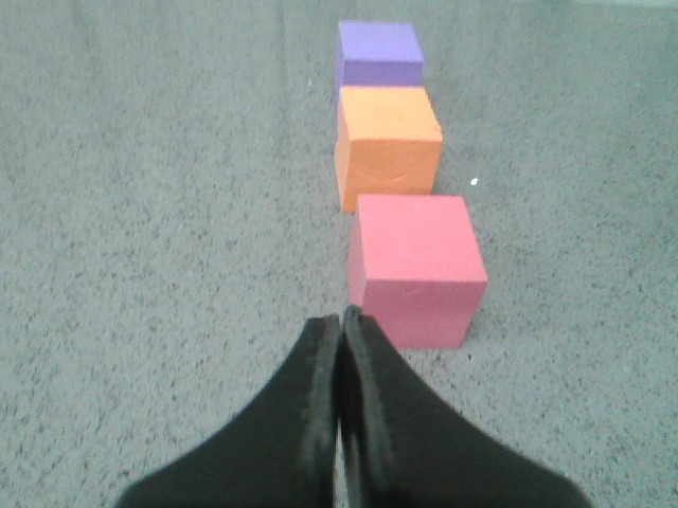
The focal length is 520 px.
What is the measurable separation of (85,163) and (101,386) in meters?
0.186

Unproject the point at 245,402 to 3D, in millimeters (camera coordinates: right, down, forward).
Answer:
(-48, 86, 262)

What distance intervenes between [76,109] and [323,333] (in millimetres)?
399

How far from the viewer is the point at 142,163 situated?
15.13 inches

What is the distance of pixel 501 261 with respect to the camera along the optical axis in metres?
0.338

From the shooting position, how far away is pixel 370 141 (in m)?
0.319

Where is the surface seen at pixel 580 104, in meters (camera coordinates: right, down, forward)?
(0.220, -0.116, 0.480)

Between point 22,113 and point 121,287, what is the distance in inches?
8.29

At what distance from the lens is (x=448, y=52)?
21.04 inches

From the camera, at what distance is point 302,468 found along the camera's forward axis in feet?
0.206

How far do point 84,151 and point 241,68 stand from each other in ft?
0.544

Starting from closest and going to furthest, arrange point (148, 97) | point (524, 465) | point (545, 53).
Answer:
point (524, 465), point (148, 97), point (545, 53)

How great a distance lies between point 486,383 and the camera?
27.7 cm

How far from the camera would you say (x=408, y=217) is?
0.276 meters

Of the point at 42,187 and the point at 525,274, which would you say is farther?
the point at 42,187

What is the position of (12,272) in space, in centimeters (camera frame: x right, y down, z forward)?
(-19.3, 2.5, 30.9)

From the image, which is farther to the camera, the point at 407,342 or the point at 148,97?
the point at 148,97

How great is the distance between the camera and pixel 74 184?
364 millimetres

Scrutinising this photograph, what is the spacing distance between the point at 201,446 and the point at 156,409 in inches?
8.27

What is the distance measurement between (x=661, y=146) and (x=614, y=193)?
89 millimetres

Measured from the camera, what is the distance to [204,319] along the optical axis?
0.294 metres

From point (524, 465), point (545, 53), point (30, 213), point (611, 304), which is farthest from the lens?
point (545, 53)
